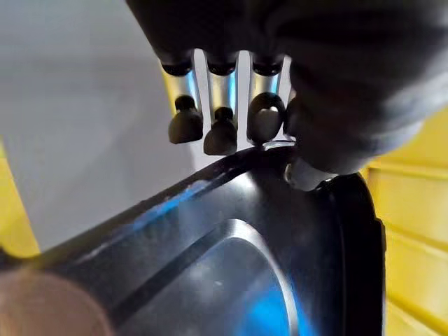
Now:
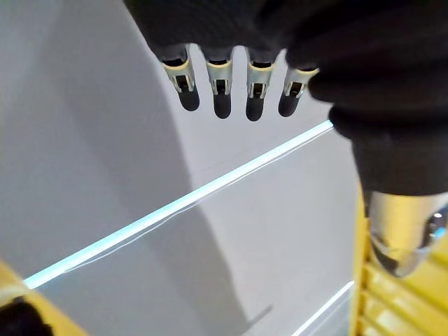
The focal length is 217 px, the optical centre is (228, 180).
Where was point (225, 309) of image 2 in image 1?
out of view
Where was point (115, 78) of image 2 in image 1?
[155, 142]
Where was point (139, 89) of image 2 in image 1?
[171, 152]
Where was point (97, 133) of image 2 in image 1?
[129, 180]
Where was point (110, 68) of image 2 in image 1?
[154, 135]
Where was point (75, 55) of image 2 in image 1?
[131, 123]
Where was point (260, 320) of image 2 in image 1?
out of view
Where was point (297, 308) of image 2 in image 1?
out of view
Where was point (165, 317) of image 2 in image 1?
out of view
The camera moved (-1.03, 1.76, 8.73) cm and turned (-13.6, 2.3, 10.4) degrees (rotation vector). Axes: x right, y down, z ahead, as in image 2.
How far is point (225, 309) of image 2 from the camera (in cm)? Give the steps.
Match in image 1: out of view, so can't triangulate
Depth ≈ 81.0 cm
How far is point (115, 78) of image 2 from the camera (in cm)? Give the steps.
Match in image 1: (155, 142)
Lens distortion: small
With the camera's turn undone = (155, 142) rotated by (13.6, -2.3, -10.4) degrees = (129, 101)
Disparity in y = 101 - 78 = 23 px
Pixels from centre = 101 - 180 = -79 px
Depth = (focal length * move down - pixels from centre * move ahead) / disparity = (217 * 1.76 - (-79) * 8.73) / 23 = (381.92 - (-689.67)) / 23 = 1071.59 / 23 = 46.6 cm
